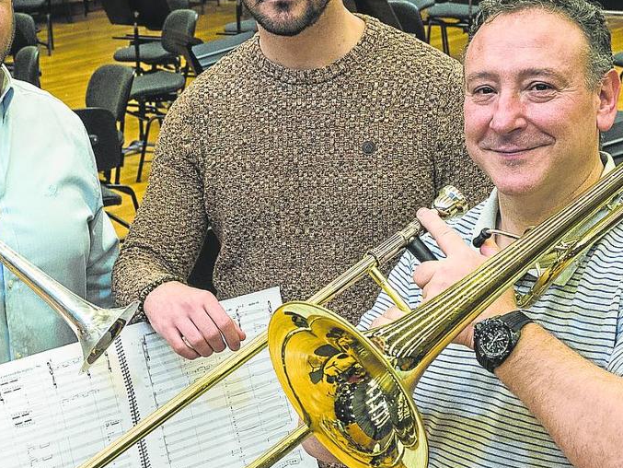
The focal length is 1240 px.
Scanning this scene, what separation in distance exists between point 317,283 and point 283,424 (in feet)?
0.93

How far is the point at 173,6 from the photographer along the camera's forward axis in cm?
1073

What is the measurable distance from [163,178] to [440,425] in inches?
34.6

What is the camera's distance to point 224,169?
2.51 metres

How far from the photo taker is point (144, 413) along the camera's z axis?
2237 mm

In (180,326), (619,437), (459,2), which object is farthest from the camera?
(459,2)

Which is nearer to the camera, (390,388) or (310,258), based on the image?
(390,388)

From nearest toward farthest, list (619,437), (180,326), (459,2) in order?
(619,437)
(180,326)
(459,2)

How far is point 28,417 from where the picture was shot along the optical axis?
2134 millimetres

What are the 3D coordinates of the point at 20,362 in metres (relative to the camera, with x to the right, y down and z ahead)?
(-0.50, 0.22, 2.13)

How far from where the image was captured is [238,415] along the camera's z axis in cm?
237

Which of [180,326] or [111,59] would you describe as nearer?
[180,326]

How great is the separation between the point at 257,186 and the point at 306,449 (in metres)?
0.61

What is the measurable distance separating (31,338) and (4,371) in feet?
0.60

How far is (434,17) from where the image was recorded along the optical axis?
12504 millimetres

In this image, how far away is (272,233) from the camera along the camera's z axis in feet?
8.18

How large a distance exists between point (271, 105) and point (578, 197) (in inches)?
31.4

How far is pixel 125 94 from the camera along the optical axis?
728cm

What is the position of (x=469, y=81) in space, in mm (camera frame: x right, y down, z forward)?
(246, -237, 1931)

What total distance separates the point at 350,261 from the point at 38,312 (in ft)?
2.01

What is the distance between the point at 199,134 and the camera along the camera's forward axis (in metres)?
2.53

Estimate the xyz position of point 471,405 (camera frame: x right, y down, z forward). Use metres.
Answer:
(0.25, 0.27, 1.94)

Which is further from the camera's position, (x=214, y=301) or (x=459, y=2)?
(x=459, y=2)
